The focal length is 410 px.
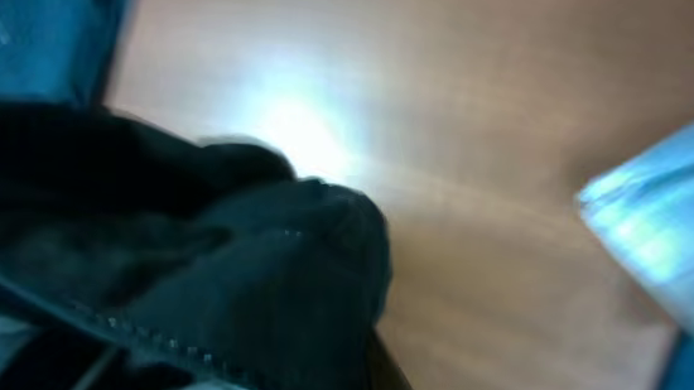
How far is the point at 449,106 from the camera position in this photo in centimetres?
35.8

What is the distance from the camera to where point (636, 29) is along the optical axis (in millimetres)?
305

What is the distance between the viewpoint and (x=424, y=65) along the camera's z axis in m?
0.370

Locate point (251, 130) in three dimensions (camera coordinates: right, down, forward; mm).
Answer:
(-102, -69, 441)

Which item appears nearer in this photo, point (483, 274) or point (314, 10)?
point (483, 274)

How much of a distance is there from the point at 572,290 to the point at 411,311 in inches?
5.05

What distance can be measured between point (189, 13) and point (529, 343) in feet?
1.650

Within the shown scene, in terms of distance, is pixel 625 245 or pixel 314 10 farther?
pixel 314 10

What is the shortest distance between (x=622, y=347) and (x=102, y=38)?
0.645 metres

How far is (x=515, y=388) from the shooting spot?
32.1 centimetres

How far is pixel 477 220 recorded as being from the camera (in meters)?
0.341

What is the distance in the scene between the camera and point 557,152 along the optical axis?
0.321 meters

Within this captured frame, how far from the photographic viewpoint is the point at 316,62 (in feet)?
1.363

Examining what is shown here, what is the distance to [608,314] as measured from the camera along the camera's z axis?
0.982 ft

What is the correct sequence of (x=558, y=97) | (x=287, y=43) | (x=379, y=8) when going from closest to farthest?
(x=558, y=97), (x=379, y=8), (x=287, y=43)

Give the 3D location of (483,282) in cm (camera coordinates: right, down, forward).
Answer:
(11.3, 7.2, 33.6)

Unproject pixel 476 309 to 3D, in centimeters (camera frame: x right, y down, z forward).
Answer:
(10.7, 9.5, 33.7)

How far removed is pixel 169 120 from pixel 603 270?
0.468m

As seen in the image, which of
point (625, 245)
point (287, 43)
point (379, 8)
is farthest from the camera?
point (287, 43)

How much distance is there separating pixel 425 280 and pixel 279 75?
0.257 metres

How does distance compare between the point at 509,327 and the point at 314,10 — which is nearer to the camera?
the point at 509,327

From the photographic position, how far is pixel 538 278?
320 millimetres

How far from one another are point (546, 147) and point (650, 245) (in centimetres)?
10.0
